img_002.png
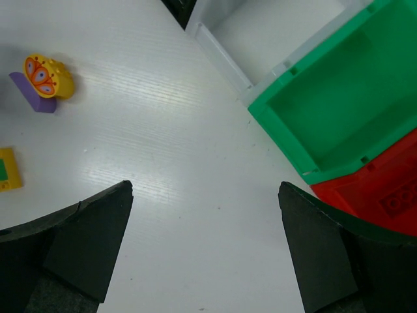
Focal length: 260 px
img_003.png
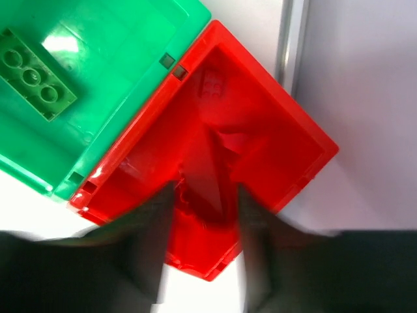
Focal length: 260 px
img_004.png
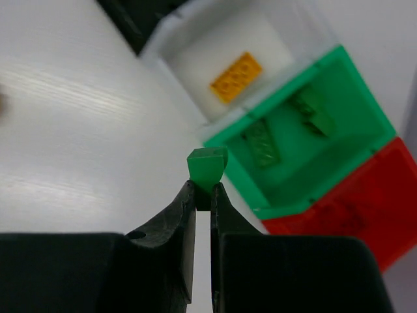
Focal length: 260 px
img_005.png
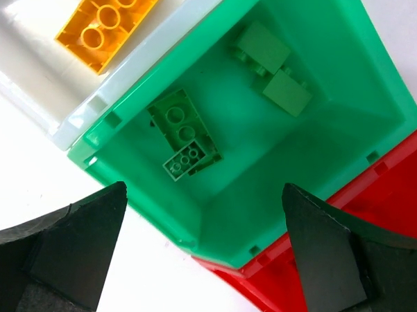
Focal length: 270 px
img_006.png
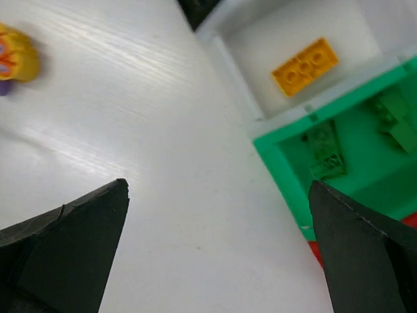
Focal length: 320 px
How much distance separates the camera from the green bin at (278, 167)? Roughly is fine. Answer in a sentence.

The depth at the green bin at (278, 167) is 12 in.

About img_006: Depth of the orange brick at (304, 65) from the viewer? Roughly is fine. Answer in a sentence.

The z-distance from the camera to the orange brick at (304, 65) is 12 in.

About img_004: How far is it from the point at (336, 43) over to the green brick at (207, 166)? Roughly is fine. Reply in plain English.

Straight-line distance, the point at (336, 43) to the green brick at (207, 166): 9 in.

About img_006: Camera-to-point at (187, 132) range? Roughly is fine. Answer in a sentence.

The camera sees the point at (187, 132) at a depth of 14 in.

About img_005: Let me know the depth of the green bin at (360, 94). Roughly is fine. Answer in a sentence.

The green bin at (360, 94) lies at roughly 7 in from the camera.

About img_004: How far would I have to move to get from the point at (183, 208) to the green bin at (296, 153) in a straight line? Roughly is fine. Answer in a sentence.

Between the point at (183, 208) and the green bin at (296, 153), the distance is 11 in.

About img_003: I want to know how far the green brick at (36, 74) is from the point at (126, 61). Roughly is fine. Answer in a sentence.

The distance separating the green brick at (36, 74) and the point at (126, 61) is roughly 3 in.

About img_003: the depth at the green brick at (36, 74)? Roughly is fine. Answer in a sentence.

The distance between the lens and the green brick at (36, 74) is 8 in.

